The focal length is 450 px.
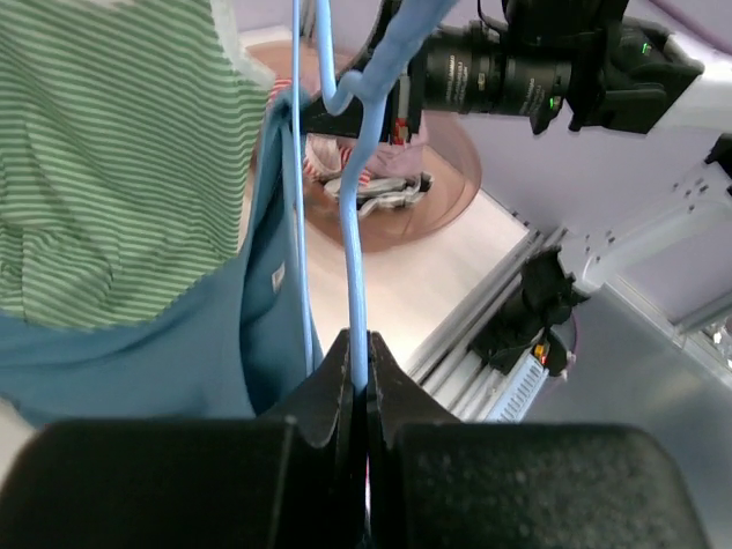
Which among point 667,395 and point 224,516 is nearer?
point 224,516

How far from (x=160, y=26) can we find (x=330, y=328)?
37.8 centimetres

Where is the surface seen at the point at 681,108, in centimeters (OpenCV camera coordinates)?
(24.3, -12.8, 34.3)

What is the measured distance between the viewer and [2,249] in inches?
18.47

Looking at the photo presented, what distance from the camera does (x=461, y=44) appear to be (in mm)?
315

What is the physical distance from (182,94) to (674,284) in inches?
34.15

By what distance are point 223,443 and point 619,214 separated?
0.942 m

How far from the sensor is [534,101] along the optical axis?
0.331 meters

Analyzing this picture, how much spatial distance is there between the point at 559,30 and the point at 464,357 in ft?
1.452

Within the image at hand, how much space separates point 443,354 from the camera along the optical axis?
63.5cm

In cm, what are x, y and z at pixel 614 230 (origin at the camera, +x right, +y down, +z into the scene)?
(30.0, -5.3, 53.8)

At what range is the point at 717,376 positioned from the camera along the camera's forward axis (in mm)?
807

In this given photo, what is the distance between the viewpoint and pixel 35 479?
32mm

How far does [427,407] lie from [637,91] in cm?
32.9

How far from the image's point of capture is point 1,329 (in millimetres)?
419

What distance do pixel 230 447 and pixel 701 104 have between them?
1.440 ft

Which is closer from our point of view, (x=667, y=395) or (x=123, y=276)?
(x=123, y=276)

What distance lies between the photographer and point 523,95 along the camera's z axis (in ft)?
1.073

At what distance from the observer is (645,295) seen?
0.862 m

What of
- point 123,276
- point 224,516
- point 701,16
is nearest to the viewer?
point 224,516

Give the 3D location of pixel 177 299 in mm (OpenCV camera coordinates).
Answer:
(-210, 28, 501)

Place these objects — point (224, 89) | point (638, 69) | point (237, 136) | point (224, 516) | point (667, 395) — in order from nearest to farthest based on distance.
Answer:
point (224, 516), point (638, 69), point (224, 89), point (237, 136), point (667, 395)
